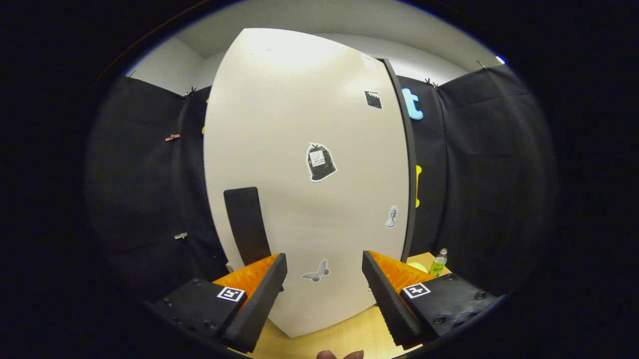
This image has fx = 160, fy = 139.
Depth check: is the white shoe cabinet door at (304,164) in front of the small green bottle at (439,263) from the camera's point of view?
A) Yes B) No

A

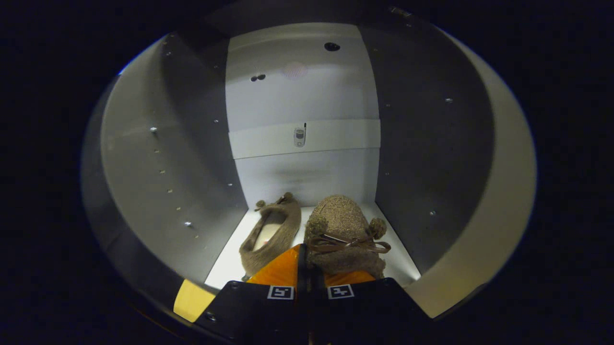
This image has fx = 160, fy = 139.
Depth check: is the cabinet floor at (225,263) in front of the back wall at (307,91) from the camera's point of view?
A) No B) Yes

B

